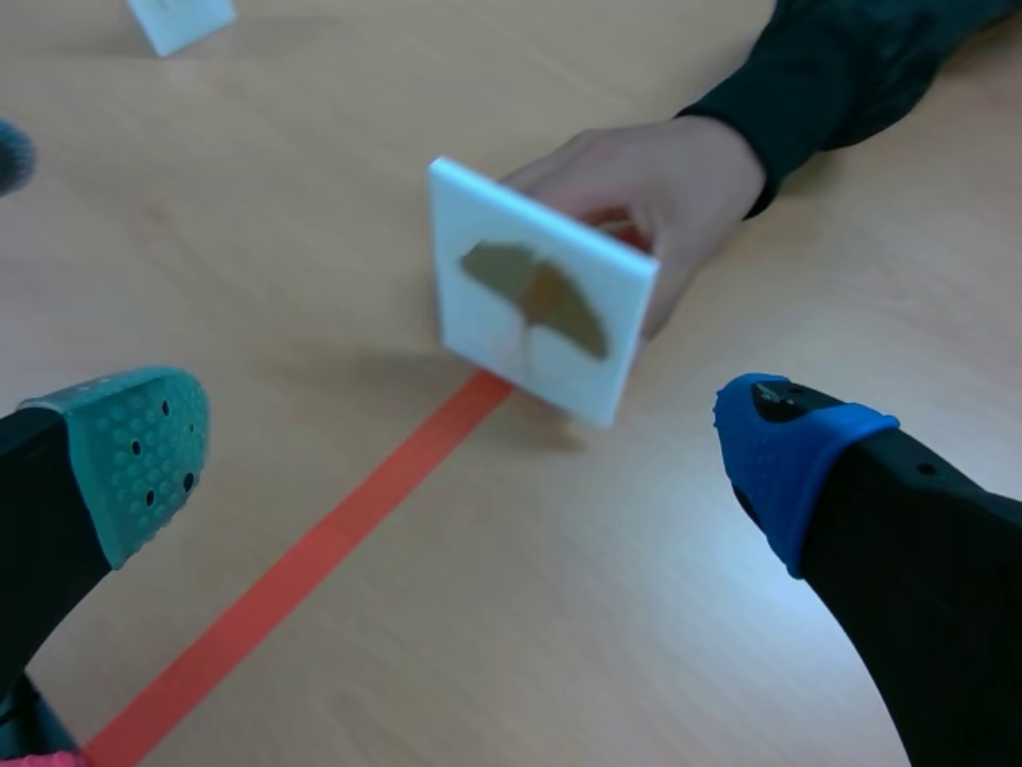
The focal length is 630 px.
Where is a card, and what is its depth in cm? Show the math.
Pixel: (545, 296)
Opposite edges: (434, 250), (636, 347)
Size in pixels = √((636 − 434)² + (347 − 250)²) = 224 px
Physical size ≈ 9.0 cm
Depth = focal length × physical size / size in pixels = 630 × 9.0 / 224 = 25.3 cm
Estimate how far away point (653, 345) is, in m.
0.32
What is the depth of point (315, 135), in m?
0.39
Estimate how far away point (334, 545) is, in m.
0.28
